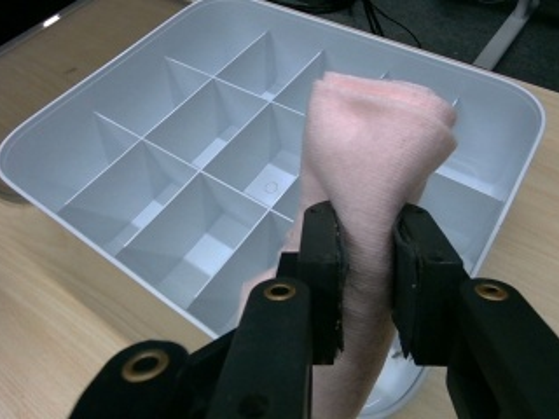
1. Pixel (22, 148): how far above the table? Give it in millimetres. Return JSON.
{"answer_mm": 70}
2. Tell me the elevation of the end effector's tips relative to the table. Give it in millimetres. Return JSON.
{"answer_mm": 161}
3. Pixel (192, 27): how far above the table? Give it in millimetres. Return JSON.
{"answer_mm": 65}
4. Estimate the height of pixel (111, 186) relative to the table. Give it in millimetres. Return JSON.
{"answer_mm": 44}
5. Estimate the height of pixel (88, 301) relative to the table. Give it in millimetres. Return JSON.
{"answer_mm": 0}
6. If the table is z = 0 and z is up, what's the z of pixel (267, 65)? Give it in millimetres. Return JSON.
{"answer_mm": 28}
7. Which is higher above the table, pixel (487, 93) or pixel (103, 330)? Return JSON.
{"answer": "pixel (487, 93)"}
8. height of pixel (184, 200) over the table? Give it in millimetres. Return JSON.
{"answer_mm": 52}
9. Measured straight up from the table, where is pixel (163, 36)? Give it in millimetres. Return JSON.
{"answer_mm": 73}
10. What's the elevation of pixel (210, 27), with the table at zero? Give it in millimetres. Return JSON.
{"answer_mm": 57}
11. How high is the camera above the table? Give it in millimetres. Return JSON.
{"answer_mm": 261}
